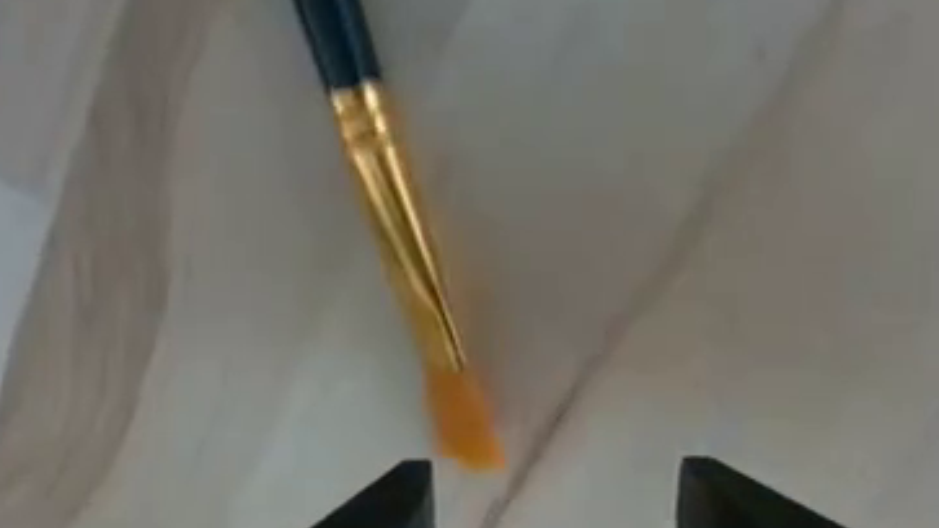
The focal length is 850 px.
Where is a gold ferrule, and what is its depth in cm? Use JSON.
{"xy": [376, 154], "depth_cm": 12.0}
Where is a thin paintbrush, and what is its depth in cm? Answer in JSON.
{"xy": [466, 430], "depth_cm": 13.2}
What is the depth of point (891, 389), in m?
0.124
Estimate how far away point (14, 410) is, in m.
0.137
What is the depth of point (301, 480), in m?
0.137
